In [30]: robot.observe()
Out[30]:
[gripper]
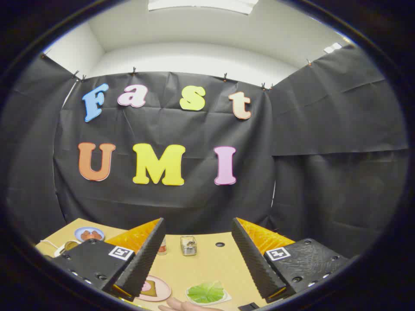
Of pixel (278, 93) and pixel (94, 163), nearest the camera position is pixel (94, 163).
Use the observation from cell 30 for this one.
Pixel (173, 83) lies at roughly 961 millimeters from the camera.
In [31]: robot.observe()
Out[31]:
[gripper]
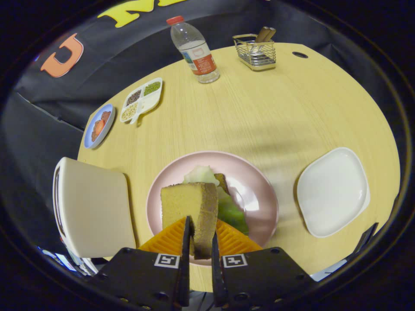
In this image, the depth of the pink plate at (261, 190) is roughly 181 millimeters.
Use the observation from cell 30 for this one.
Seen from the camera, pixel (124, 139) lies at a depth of 839 millimeters.
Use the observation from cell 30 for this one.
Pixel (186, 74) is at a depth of 998 millimeters.
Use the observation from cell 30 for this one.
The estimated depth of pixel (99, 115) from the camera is 781 millimeters.
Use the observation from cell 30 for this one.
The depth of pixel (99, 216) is 681 millimeters.
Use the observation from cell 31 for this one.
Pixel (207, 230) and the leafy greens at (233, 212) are 79 millimeters apart.
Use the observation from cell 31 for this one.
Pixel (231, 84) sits 288 millimeters from the camera.
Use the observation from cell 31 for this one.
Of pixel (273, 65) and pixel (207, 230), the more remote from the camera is pixel (273, 65).
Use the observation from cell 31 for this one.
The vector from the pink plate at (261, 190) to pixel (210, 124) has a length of 165 millimeters.
